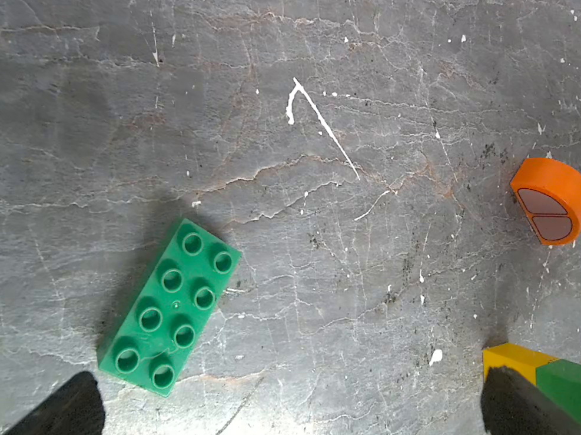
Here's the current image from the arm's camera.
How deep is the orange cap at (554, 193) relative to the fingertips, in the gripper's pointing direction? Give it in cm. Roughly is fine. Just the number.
19

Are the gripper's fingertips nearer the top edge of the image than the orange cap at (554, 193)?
no

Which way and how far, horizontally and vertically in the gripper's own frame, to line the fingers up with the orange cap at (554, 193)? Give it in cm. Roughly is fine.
19 to the right, 6 down

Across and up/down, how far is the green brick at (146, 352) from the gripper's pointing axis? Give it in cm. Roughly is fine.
6 to the left, 5 down

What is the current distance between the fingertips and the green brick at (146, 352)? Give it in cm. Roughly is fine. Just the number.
9

